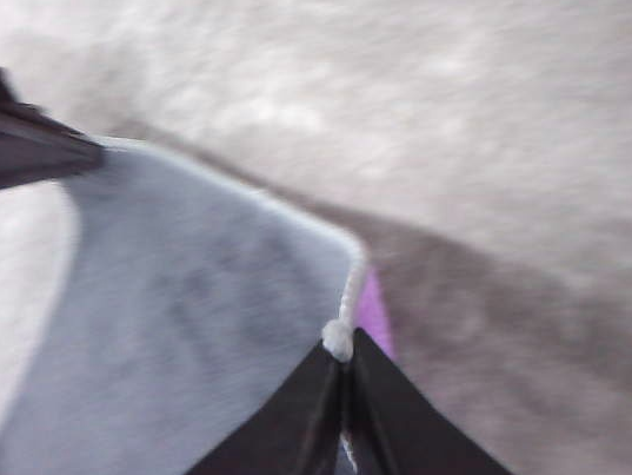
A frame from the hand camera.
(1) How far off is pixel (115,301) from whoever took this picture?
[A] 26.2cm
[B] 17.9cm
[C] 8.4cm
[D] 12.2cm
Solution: A
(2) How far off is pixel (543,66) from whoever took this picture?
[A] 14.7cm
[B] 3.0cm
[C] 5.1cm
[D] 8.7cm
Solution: A
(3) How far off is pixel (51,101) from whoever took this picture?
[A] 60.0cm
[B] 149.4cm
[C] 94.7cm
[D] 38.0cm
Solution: D
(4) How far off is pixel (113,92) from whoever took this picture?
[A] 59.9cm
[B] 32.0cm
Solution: B
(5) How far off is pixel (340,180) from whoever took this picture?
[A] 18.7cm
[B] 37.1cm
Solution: A
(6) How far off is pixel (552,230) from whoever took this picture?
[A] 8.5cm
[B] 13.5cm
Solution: B
